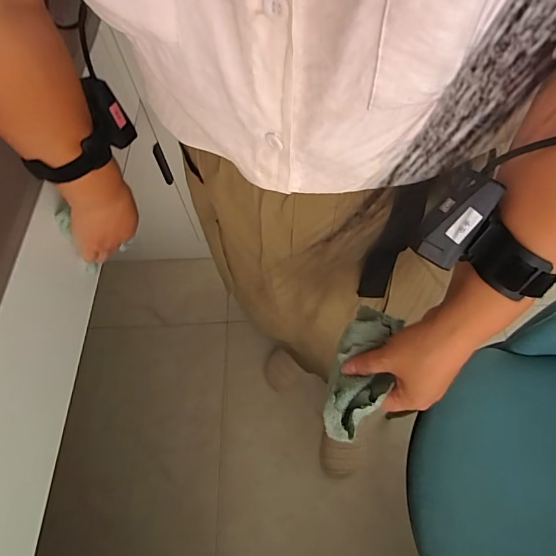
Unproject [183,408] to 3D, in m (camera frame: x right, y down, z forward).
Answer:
(-0.250, 0.349, 1.147)

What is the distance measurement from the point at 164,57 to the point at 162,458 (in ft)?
3.546

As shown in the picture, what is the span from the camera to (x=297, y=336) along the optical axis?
0.699 metres

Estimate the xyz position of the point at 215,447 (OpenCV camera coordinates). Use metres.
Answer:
(-0.160, 0.440, 1.110)

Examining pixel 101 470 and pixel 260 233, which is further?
pixel 101 470

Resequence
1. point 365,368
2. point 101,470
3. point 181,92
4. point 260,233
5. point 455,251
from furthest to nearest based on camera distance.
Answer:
point 101,470
point 260,233
point 365,368
point 455,251
point 181,92

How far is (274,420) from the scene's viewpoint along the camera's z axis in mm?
1076

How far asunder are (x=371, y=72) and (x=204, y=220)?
0.393m

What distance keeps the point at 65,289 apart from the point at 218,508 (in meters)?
0.725

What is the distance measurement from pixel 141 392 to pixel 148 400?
3.0cm

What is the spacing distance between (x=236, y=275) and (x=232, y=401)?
2.095 ft

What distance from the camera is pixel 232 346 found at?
1.197 m

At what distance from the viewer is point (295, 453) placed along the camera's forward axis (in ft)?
3.437

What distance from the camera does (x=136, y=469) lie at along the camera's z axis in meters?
1.082

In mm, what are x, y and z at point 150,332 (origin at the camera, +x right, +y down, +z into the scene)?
(-363, 156, 1227)

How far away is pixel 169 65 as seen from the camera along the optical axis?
218 millimetres

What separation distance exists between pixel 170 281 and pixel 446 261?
3.558ft

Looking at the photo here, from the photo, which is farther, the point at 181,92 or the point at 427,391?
the point at 427,391

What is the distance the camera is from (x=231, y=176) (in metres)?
0.360

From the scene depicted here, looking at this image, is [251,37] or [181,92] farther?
[181,92]

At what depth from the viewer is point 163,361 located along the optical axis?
1199mm

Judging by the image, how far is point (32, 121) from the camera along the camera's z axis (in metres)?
0.332

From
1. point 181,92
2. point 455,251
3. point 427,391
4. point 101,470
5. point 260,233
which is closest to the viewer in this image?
point 181,92
